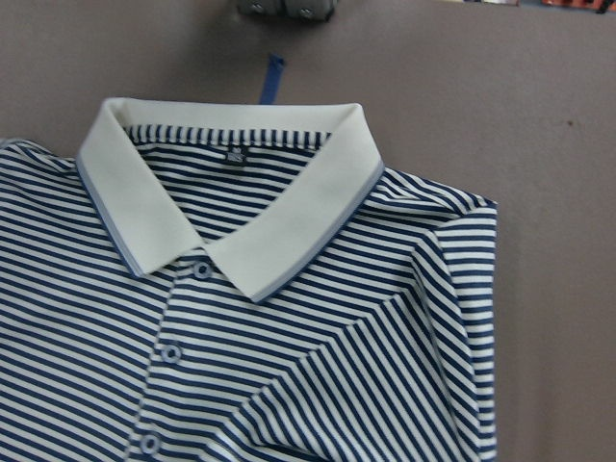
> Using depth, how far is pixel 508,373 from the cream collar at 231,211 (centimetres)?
18.2
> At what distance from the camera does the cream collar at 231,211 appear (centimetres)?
27.4
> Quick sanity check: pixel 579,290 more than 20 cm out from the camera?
Yep
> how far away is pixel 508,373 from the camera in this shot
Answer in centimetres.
23.8
